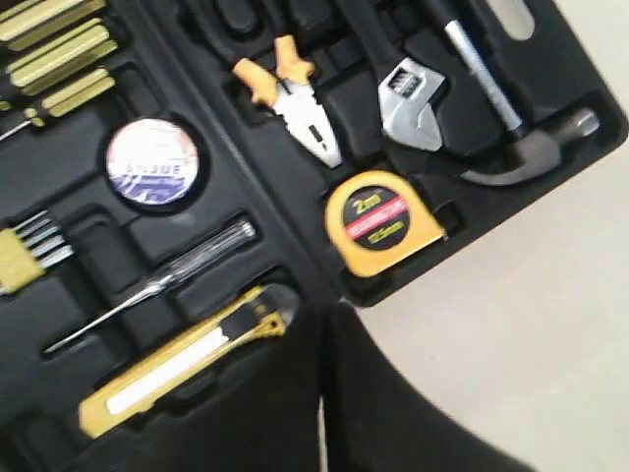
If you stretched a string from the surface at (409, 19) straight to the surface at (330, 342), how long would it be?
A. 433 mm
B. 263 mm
B.
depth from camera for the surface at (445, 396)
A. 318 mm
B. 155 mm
A.
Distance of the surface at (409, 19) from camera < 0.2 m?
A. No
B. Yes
A.
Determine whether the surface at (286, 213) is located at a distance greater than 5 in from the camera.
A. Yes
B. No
A.
